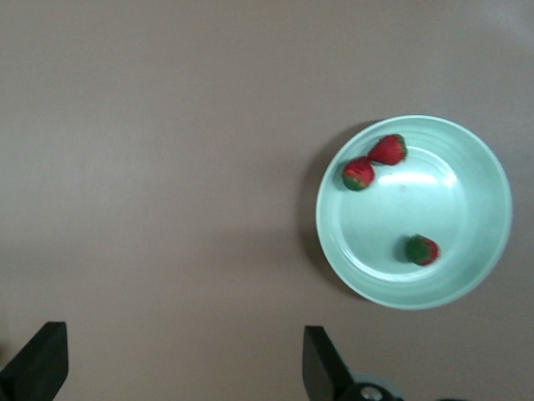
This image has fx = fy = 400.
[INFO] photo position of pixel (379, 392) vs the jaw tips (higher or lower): Lower.
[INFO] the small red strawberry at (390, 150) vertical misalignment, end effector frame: Up 87 millimetres.
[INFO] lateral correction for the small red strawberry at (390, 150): Right.
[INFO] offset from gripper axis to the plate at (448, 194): Right 264 millimetres, then up 41 millimetres.
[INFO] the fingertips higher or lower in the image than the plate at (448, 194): Lower.
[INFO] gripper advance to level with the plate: 268 millimetres.
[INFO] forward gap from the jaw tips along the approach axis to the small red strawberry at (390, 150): 245 millimetres.
